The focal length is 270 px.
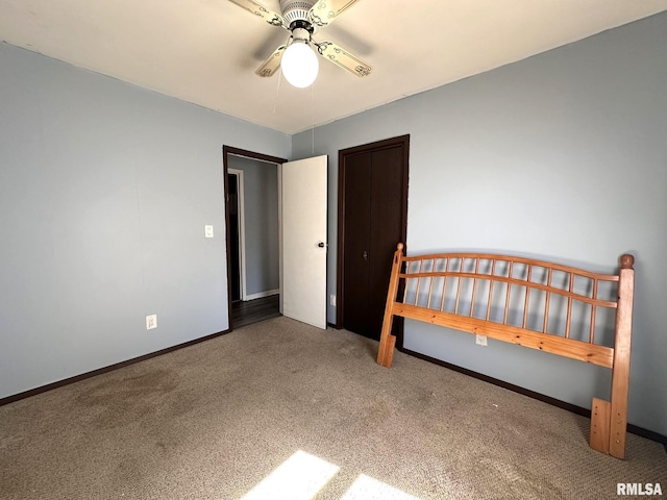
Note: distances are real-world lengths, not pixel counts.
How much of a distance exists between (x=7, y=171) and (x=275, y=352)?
89.3 inches

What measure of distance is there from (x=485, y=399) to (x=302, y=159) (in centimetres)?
284

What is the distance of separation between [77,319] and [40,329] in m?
0.19

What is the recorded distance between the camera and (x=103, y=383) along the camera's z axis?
6.61 ft

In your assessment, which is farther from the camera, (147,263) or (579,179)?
(147,263)

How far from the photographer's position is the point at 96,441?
1479mm

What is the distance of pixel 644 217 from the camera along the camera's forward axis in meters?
1.51

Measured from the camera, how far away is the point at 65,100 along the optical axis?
191 cm

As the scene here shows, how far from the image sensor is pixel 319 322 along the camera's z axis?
318cm

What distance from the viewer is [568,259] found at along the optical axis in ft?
5.69

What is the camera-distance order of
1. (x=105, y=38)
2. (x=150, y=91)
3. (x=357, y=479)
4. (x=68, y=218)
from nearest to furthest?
(x=357, y=479) < (x=105, y=38) < (x=68, y=218) < (x=150, y=91)

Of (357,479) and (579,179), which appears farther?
(579,179)

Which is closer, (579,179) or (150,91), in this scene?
(579,179)

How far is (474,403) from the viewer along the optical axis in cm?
183

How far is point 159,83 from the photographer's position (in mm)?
2219

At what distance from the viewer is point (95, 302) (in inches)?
82.7

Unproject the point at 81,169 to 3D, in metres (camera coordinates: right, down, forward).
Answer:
(-1.85, -0.59, 2.00)

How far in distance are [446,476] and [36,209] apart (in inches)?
115

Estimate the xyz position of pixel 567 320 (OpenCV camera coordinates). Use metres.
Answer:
(1.38, 0.42, 1.60)

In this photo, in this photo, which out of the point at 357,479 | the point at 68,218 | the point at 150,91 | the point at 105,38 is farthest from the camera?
the point at 150,91

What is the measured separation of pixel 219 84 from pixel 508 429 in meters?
3.16

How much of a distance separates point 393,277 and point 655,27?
206cm

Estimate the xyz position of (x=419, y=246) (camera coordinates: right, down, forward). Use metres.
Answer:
(0.77, -0.03, 2.42)
